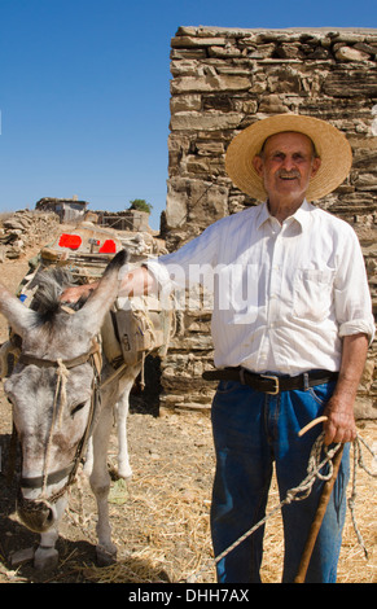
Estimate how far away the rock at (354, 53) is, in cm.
491.8
